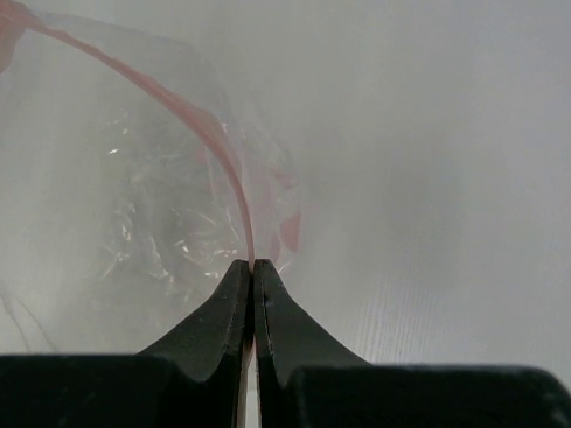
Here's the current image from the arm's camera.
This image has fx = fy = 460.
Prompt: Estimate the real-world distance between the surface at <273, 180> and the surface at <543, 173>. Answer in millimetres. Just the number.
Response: 226

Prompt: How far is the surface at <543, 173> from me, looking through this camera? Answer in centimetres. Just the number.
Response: 39.0

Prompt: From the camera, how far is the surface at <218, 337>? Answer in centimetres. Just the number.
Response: 8.5

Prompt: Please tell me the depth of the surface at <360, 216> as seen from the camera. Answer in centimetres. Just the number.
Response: 38.5

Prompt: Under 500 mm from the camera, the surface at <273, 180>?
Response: Yes.

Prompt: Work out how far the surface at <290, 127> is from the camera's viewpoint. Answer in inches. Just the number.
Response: 15.7

